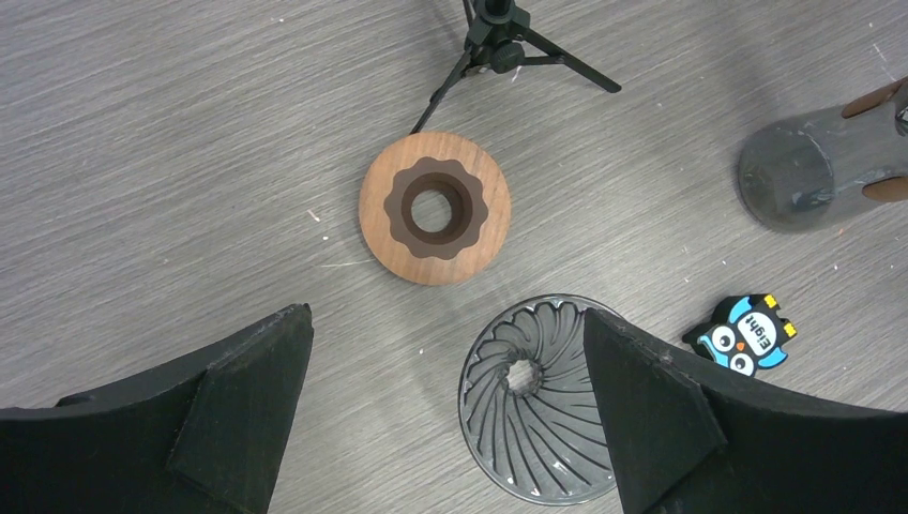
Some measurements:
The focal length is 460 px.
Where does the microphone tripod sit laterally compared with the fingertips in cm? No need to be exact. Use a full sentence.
Laterally, the microphone tripod lies away from the gripper tips by 3 cm to the right.
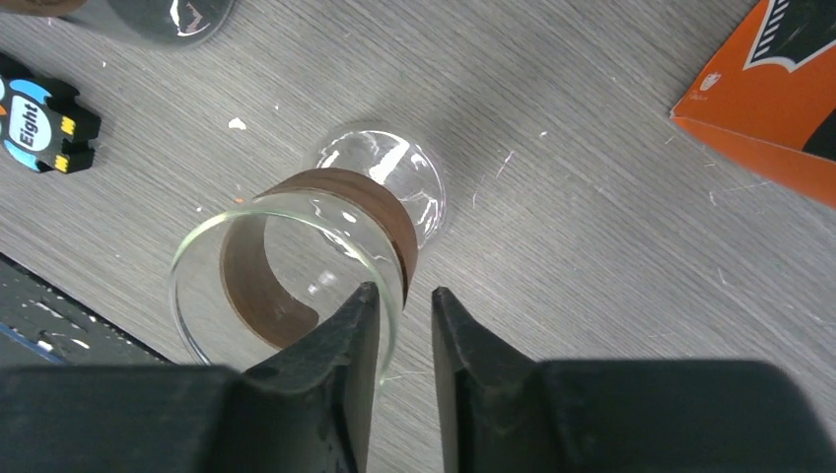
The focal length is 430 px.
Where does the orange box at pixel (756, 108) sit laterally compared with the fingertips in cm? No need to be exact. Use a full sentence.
Laterally, the orange box lies away from the gripper tips by 13 cm to the right.
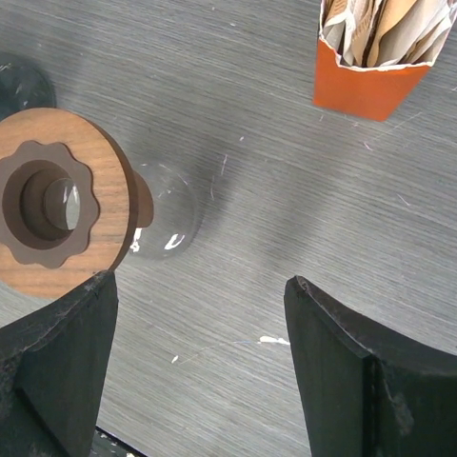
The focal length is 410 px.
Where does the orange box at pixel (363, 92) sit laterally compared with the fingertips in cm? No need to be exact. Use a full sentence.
Laterally, the orange box lies away from the gripper tips by 9 cm to the right.
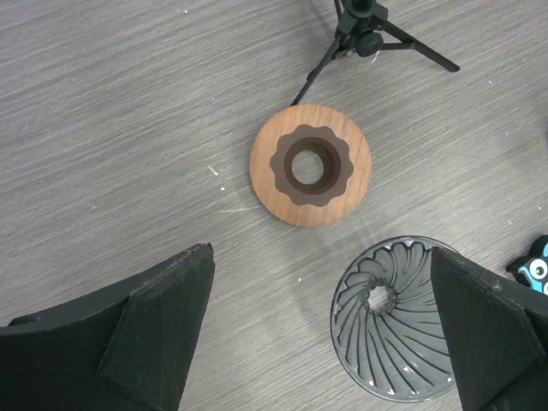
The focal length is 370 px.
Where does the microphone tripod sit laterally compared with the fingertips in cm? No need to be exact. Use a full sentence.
Laterally, the microphone tripod lies away from the gripper tips by 2 cm to the right.
